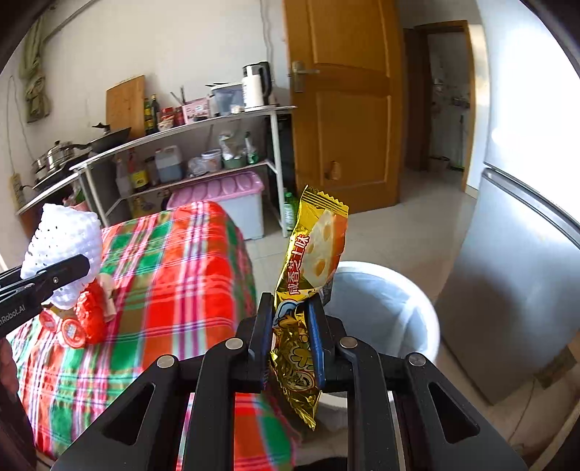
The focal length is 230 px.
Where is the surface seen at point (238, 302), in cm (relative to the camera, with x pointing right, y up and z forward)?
(-7.4, -9.6, 30.8)

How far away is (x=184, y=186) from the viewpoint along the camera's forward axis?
1289 millimetres

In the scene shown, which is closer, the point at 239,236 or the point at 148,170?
the point at 239,236

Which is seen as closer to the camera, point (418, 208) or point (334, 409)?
point (334, 409)

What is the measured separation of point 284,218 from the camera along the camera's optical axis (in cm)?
125.8

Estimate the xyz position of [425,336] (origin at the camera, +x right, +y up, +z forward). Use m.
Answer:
(0.191, -0.138, 0.251)

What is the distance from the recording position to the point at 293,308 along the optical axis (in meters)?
0.107

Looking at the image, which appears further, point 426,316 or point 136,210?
point 136,210

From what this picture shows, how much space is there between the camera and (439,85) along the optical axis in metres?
2.014

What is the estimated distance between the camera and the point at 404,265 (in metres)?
1.047

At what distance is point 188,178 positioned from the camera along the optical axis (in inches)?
48.02

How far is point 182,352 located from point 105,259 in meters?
0.335

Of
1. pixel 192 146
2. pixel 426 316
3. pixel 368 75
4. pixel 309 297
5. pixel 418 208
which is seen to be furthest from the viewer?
pixel 418 208

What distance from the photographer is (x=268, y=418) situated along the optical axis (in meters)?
0.169

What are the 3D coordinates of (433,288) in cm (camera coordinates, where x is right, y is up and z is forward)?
(68.5, -24.7, 89.5)

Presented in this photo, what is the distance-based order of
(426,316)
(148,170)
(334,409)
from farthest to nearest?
(148,170) → (426,316) → (334,409)

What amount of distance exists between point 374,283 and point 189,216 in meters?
0.413

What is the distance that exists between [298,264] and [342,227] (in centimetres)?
2.9

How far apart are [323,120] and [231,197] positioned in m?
0.657

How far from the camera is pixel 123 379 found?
6.35 inches

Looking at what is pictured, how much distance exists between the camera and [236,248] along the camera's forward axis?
483 millimetres

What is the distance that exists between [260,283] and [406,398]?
3.300 feet

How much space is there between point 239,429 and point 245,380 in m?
0.146
